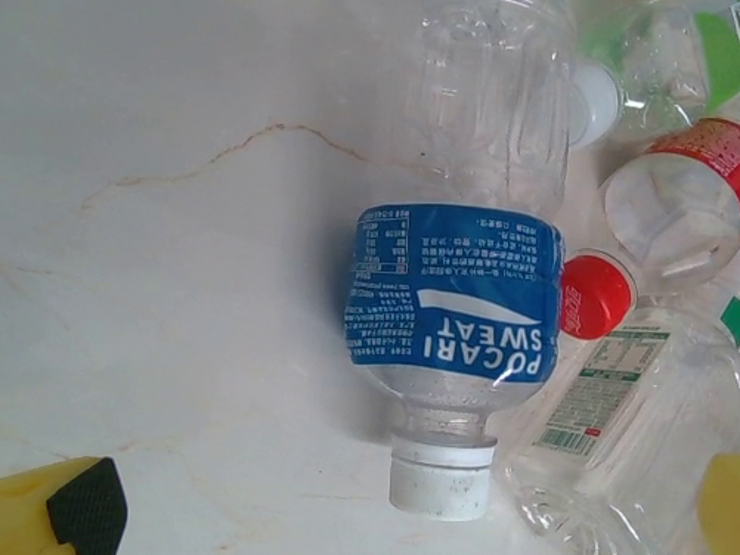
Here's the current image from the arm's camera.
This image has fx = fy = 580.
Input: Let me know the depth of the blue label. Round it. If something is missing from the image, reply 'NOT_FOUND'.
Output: 0.16 m.
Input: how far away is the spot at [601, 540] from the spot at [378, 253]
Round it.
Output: 0.13 m.
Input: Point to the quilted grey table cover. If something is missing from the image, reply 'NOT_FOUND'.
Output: NOT_FOUND
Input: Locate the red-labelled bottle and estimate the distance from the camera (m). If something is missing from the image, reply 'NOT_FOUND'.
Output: [700, 189], 0.23 m
